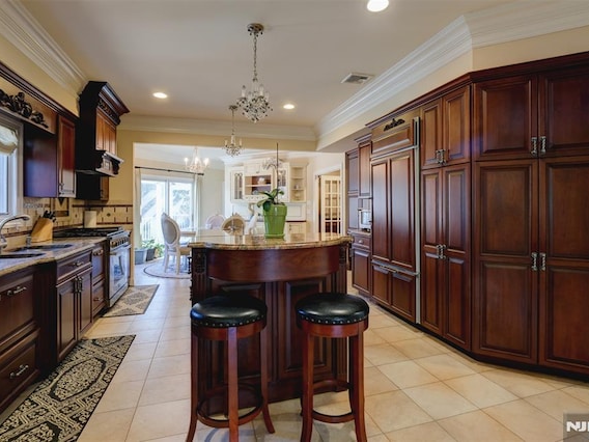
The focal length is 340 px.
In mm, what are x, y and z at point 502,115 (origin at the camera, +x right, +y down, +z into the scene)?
(1591, -805, 2587)

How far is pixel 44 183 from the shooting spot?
3.34 m

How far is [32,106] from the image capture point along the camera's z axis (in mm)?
2920

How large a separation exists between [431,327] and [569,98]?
2134mm

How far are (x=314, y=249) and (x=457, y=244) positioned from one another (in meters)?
1.47

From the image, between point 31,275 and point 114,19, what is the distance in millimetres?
2000

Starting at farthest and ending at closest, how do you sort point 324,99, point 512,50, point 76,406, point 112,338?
point 324,99 > point 112,338 > point 512,50 > point 76,406

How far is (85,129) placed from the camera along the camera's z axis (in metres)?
3.98

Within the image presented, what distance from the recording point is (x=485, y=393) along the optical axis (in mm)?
2312

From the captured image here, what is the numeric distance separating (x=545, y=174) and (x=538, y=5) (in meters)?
1.22

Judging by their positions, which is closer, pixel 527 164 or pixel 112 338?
pixel 527 164

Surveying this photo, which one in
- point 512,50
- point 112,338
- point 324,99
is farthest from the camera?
point 324,99

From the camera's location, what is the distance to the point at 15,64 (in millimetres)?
2701

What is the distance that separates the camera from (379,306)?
4.27m

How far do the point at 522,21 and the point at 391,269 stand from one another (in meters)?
2.46

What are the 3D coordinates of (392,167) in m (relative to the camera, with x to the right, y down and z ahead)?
(1.07, -0.58, 3.70)

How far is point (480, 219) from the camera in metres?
2.68

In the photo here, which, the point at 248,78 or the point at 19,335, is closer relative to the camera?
the point at 19,335

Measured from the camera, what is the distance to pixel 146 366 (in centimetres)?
275

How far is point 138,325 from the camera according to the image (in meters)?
3.65

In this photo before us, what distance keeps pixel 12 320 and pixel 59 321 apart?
46 centimetres

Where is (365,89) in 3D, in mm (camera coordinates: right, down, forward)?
(866, -1597, 4133)

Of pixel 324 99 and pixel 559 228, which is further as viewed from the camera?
pixel 324 99
